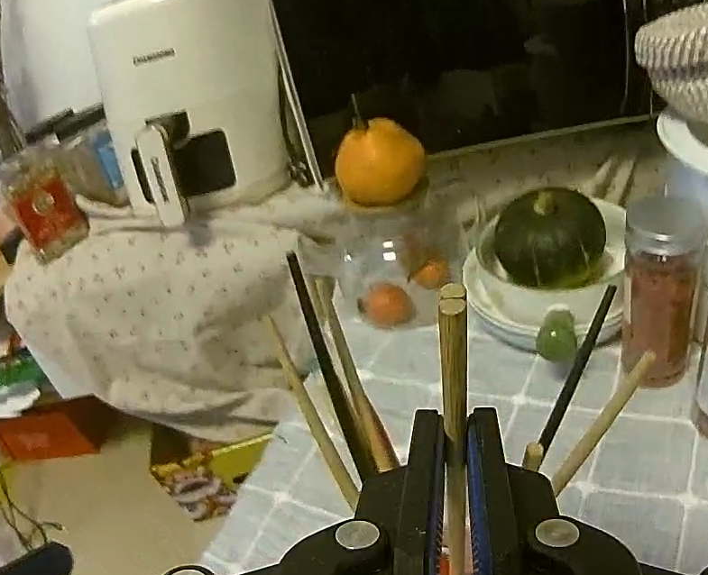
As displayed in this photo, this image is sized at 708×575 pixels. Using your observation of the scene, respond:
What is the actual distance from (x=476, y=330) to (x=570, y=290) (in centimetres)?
12.1

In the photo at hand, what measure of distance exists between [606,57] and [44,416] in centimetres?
107.8

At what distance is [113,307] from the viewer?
673mm

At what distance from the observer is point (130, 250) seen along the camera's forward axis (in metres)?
0.67

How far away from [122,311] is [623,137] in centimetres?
64.8

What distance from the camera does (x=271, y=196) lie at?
677 millimetres

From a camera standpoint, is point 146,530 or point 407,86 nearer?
point 407,86

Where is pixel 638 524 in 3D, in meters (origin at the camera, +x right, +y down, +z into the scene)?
(0.180, 0.159, 0.306)

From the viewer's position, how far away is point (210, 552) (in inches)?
15.28

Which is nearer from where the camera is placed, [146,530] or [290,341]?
[290,341]

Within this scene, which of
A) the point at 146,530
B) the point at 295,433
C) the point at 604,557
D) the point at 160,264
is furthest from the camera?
the point at 146,530

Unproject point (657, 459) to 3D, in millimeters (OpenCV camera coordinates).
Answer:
(211, 125, 340)

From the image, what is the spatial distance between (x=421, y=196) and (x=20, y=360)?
720mm

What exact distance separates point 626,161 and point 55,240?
0.75 meters

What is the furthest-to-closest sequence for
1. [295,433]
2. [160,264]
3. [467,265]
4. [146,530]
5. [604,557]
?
[146,530] → [160,264] → [467,265] → [295,433] → [604,557]

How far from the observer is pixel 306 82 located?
52.2 centimetres

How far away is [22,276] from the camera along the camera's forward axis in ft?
2.32

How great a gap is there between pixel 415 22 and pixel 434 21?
0.02m

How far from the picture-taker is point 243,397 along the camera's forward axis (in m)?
0.73

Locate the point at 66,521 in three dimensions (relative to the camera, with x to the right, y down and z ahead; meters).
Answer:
(-0.549, 0.419, 0.862)

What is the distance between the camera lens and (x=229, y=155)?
24.80 inches

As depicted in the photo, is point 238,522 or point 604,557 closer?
point 604,557

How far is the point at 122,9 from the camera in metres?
0.54
